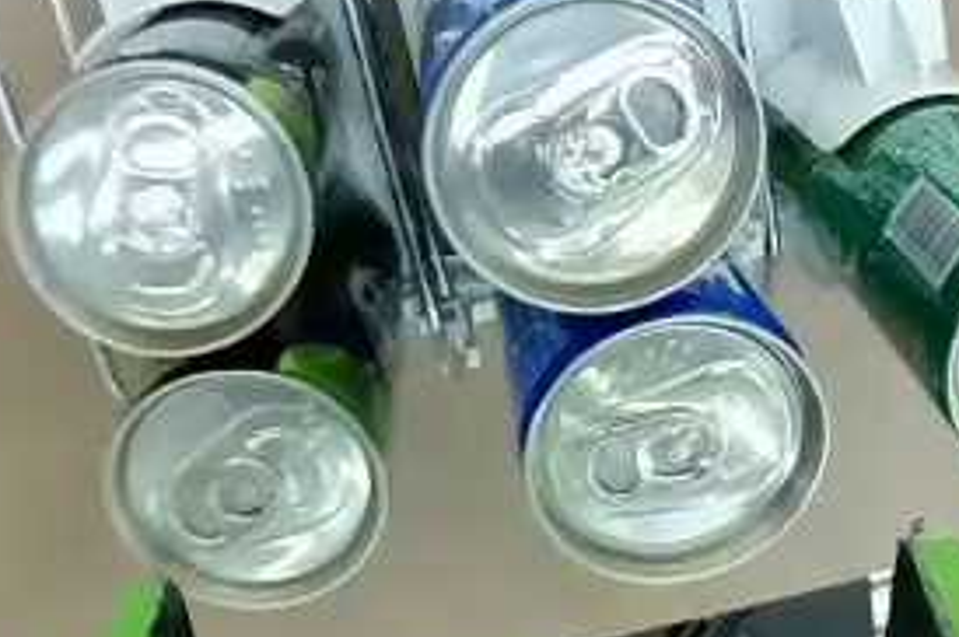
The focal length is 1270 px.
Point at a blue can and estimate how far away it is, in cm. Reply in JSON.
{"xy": [670, 418], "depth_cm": 20.3}
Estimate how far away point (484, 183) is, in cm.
18.8
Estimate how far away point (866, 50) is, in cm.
27.5
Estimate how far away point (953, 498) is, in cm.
37.8
